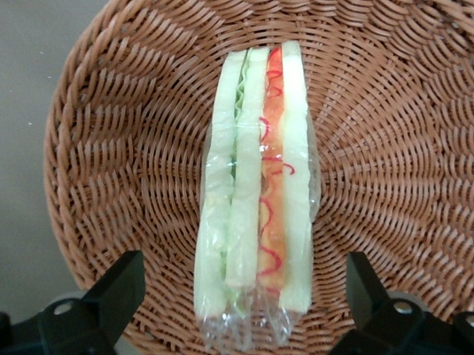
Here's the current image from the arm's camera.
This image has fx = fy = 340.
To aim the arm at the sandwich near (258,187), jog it 0.005 metres right and 0.035 metres up.
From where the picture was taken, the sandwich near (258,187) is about 0.156 metres away.
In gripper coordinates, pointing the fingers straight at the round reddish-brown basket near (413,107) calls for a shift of 0.107 metres right and 0.067 metres up.
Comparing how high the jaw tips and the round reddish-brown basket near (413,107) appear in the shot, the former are lower.
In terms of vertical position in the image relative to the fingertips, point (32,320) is further down.
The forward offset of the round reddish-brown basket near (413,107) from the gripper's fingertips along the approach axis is 0.079 metres.
